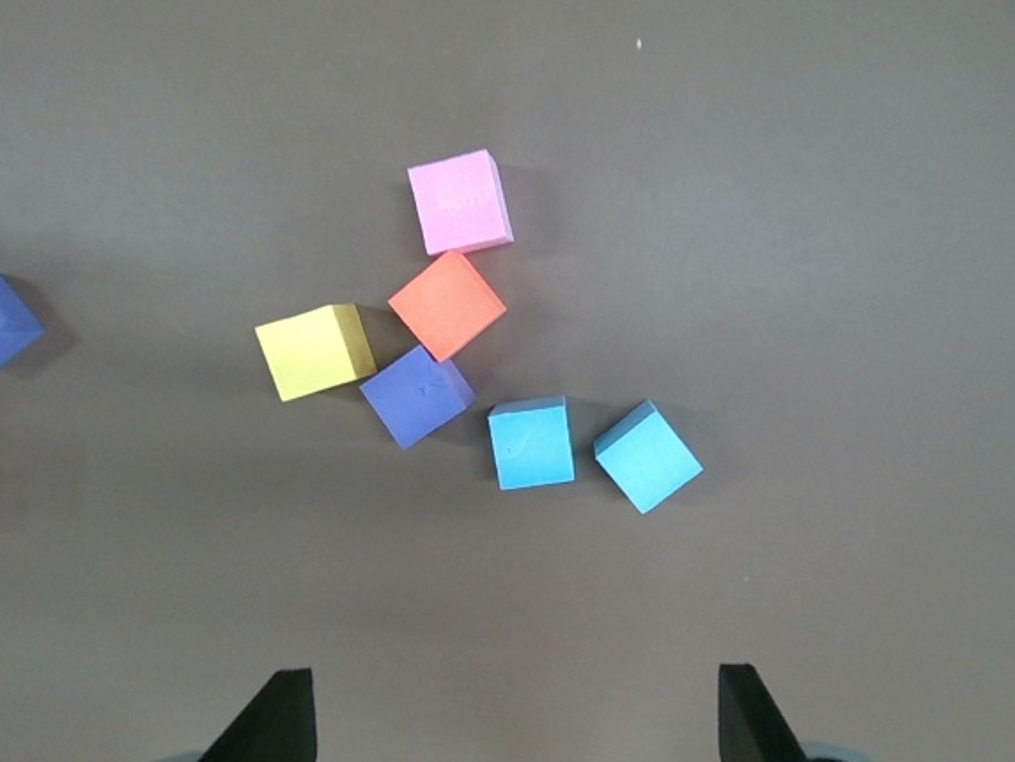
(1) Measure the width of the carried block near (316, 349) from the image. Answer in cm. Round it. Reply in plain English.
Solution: Side to side, the width of the carried block near (316, 349) is about 8 centimetres.
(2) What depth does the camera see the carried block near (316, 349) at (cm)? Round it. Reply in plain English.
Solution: The camera sees the carried block near (316, 349) at a depth of 52 centimetres.
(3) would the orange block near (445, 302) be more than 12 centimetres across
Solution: No
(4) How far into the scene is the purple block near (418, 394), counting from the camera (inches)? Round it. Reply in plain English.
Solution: In camera coordinates, the purple block near (418, 394) has a depth of 21 inches.
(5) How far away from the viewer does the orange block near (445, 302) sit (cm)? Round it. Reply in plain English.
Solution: The range from the camera to the orange block near (445, 302) is 51 centimetres.
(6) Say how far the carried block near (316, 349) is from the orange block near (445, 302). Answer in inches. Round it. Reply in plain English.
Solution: The estimated distance from the orange block near (445, 302) to the carried block near (316, 349) is 4 inches.
